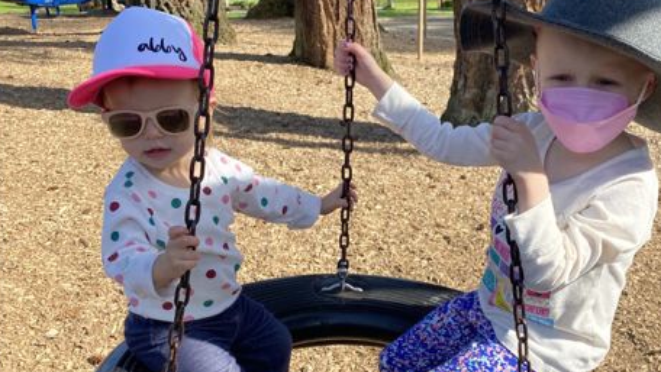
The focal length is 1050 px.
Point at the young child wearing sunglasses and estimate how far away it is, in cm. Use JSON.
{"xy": [163, 236], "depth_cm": 149.9}
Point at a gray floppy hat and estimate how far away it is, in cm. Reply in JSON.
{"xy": [619, 31], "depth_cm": 135.2}
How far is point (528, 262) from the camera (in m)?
1.291
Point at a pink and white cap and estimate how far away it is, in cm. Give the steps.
Position in the image: (141, 52)
Opposite edges: (70, 94), (193, 31)
Span in the image = sqrt((193 - 70)^2 + (94 - 31)^2) = 138 px
Real span: about 18.8 cm
Depth = focal length * real span / span in the image = 1050 * 18.8 / 138 = 143.0 cm
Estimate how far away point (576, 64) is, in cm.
140.7
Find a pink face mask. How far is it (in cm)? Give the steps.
Position in the image: (586, 115)
Opposite edges: (539, 110), (631, 120)
Span in the image = sqrt((631 - 539)^2 + (120 - 110)^2) = 93 px
Real span: about 12.0 cm
Depth = focal length * real span / span in the image = 1050 * 12.0 / 93 = 135.5 cm
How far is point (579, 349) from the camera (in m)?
1.489
